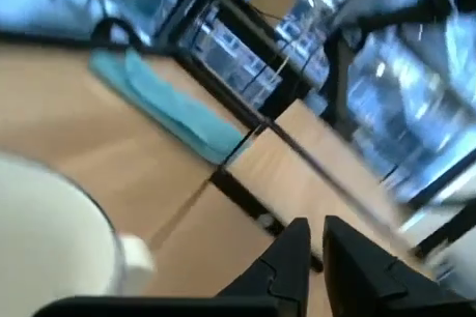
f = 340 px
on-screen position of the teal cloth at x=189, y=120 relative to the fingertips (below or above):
Above
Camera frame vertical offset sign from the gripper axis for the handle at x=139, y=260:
Down
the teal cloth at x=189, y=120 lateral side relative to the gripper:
Left
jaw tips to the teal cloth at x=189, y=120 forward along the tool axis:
372mm
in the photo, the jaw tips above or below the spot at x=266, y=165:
Below
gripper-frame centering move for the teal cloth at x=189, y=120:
135mm left and 37mm down
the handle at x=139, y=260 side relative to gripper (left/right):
Left
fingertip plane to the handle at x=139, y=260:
33mm
